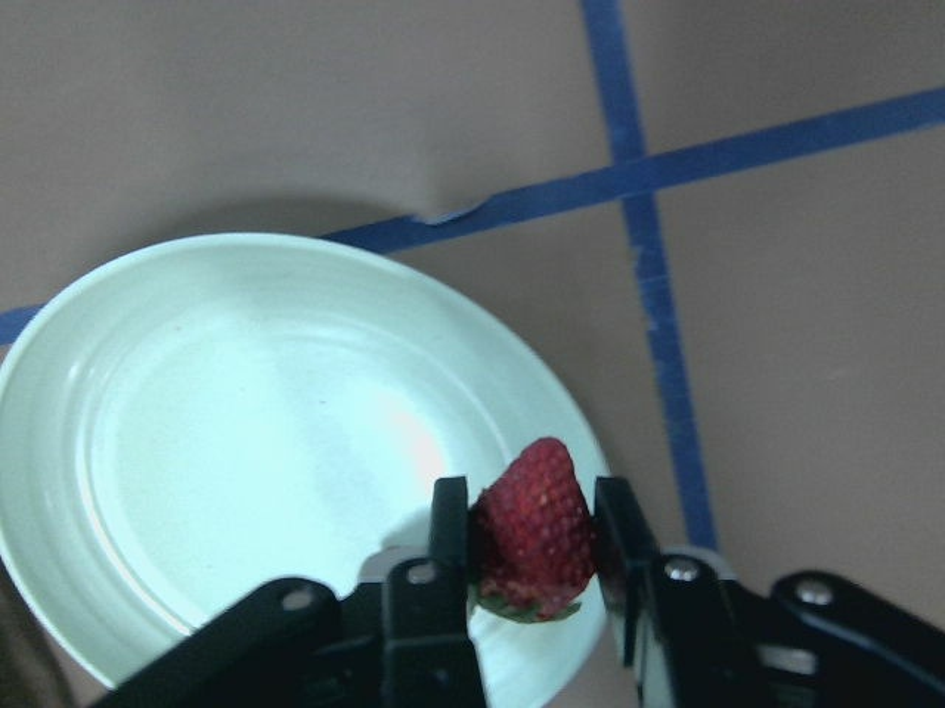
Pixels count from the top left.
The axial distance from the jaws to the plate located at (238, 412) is 6.4 centimetres.
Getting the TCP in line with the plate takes 9.2 centimetres to the left and 0.6 centimetres up.
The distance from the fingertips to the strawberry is 1.0 centimetres.
